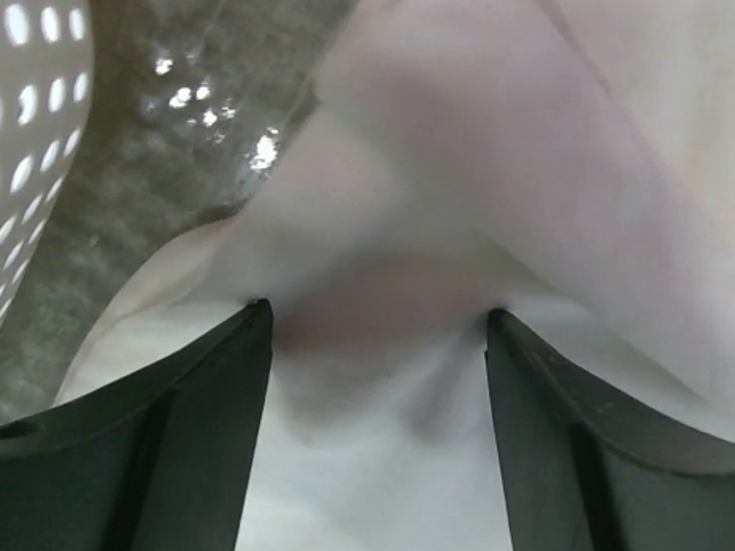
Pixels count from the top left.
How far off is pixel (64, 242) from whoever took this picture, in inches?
I'd say 6.1 in.
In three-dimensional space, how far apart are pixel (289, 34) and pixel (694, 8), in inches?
Around 3.3 in.
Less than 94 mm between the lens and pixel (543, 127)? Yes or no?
no
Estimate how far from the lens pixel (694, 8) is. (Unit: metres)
Around 0.118 m.
